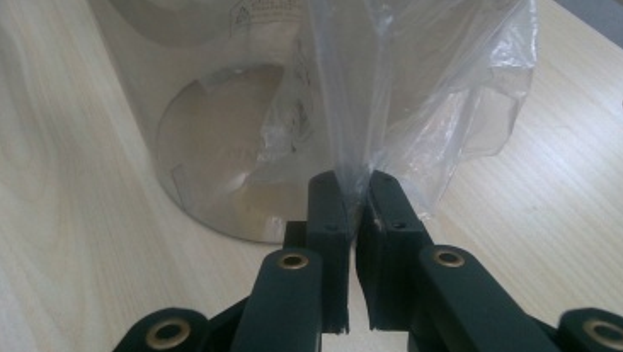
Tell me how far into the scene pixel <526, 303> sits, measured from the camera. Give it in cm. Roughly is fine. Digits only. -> 20
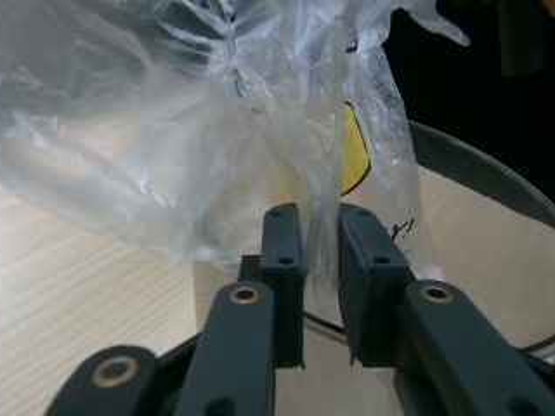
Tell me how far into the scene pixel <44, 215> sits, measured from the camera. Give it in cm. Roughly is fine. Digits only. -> 34
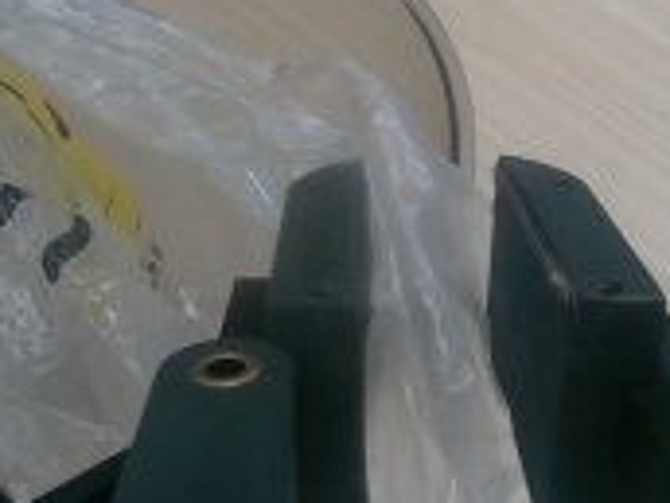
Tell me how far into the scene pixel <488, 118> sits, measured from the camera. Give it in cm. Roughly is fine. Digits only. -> 36
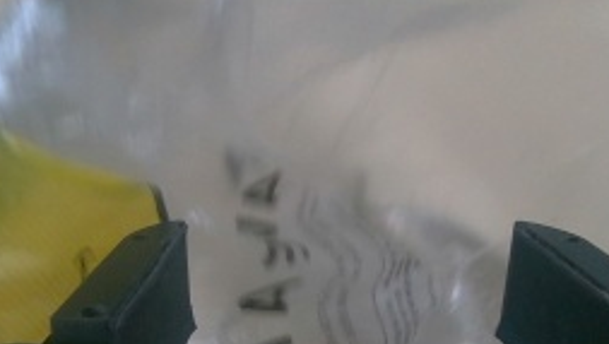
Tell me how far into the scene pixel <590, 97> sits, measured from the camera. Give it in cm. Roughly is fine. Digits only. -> 24
